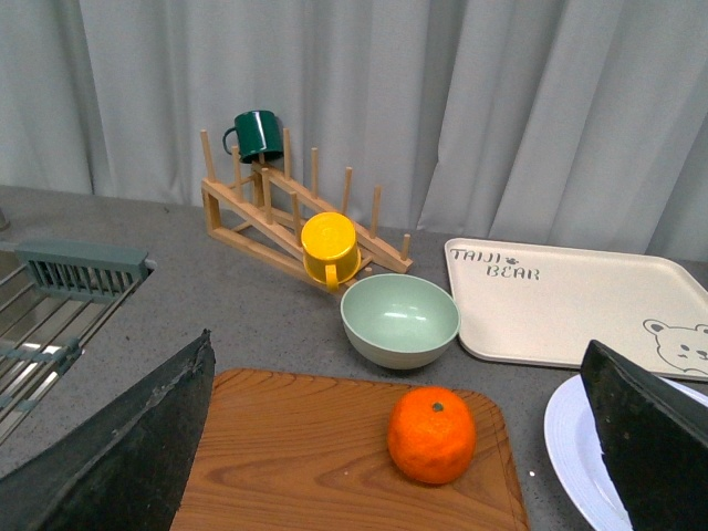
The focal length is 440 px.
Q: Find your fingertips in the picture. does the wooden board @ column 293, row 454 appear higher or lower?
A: Lower.
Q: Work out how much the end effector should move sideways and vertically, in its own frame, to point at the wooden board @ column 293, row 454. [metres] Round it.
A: Left by 0.06 metres and down by 0.27 metres.
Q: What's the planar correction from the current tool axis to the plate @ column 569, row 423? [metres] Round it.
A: Right by 0.19 metres and down by 0.26 metres.
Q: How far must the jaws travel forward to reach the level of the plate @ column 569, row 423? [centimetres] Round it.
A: 21 centimetres.
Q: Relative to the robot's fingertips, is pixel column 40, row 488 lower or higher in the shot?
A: Lower.
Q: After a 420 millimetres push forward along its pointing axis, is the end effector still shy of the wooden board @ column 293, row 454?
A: Nope.
